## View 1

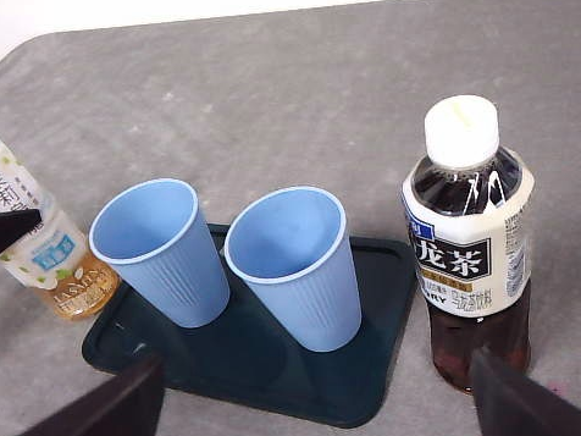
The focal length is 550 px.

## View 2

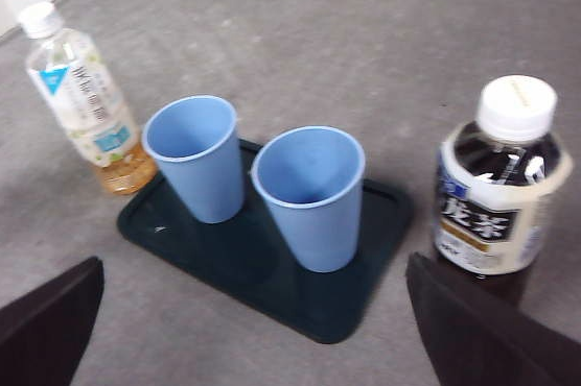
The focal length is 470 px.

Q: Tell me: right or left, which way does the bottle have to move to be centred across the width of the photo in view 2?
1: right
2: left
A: 1
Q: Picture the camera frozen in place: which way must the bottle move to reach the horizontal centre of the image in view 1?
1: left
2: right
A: 1
